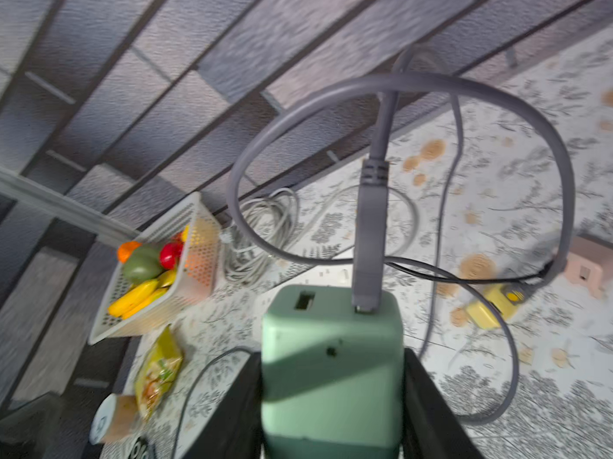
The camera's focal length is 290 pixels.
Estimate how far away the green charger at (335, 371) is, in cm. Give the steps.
True size ≈ 3.8 cm
Opposite edges: (262, 371), (402, 372)
Apparent size = √((402 - 262)² + (372 - 371)²) = 140 px
Depth = focal length · true size / apparent size = 290 · 3.8 / 140 = 7.9 cm
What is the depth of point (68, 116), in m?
0.573
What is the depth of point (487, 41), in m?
0.463
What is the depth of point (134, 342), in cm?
77.1
